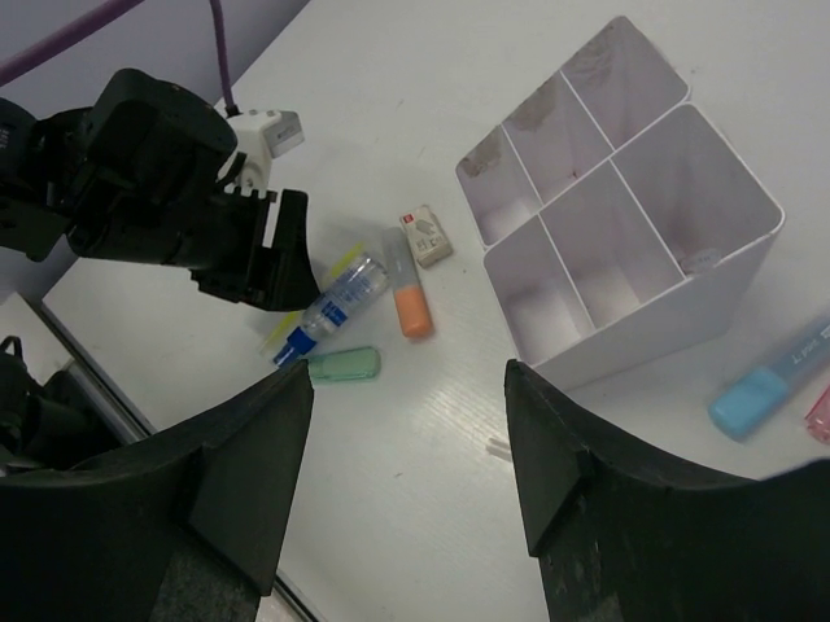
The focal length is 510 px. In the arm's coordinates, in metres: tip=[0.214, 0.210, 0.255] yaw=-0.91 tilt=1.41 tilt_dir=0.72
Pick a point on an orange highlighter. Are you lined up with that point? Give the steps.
Orange highlighter: at (413, 311)
Where the gripper would land if lowered straight down: (545, 502)
Gap right in the image ~ -0.089 m
Gap up in the image ~ 0.153 m
Image right, in the arm's axes = (cos(yaw), sin(yaw)) = (cos(-0.91), sin(-0.91)) = (0.614, -0.790)
Image up, in the arm's axes = (-sin(yaw), cos(yaw)) = (0.790, 0.614)
Move = gap right * image right + gap up * image up = -0.089 * (0.614, -0.790) + 0.153 * (0.790, 0.614) = (0.066, 0.164) m
Target = tip + move = (0.214, 0.210) + (0.066, 0.164) = (0.280, 0.374) m
Length of the move = sqrt(0.066**2 + 0.164**2) = 0.177 m
Lined up (within 0.02 m)? 0.177 >= 0.02, so no
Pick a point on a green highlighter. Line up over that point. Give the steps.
Green highlighter: at (346, 366)
Where the gripper would land if lowered straight down: (545, 502)
Gap right in the image ~ -0.150 m
Gap up in the image ~ 0.115 m
Image right, in the arm's axes = (cos(yaw), sin(yaw)) = (cos(-0.91), sin(-0.91)) = (0.614, -0.790)
Image up, in the arm's axes = (-sin(yaw), cos(yaw)) = (0.790, 0.614)
Move = gap right * image right + gap up * image up = -0.150 * (0.614, -0.790) + 0.115 * (0.790, 0.614) = (-0.001, 0.189) m
Target = tip + move = (0.214, 0.210) + (-0.001, 0.189) = (0.213, 0.399) m
Length of the move = sqrt((-0.001)**2 + 0.189**2) = 0.189 m
Lined up already (within 0.02 m)? 0.189 >= 0.02, so no
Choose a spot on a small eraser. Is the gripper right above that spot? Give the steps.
Small eraser: at (431, 245)
Where the gripper would land if lowered straight down: (545, 502)
Gap right in the image ~ -0.072 m
Gap up in the image ~ 0.217 m
Image right, in the arm's axes = (cos(yaw), sin(yaw)) = (cos(-0.91), sin(-0.91)) = (0.614, -0.790)
Image up, in the arm's axes = (-sin(yaw), cos(yaw)) = (0.790, 0.614)
Move = gap right * image right + gap up * image up = -0.072 * (0.614, -0.790) + 0.217 * (0.790, 0.614) = (0.127, 0.190) m
Target = tip + move = (0.214, 0.210) + (0.127, 0.190) = (0.341, 0.400) m
Length of the move = sqrt(0.127**2 + 0.190**2) = 0.229 m
Lined up (within 0.02 m)? 0.229 >= 0.02, so no
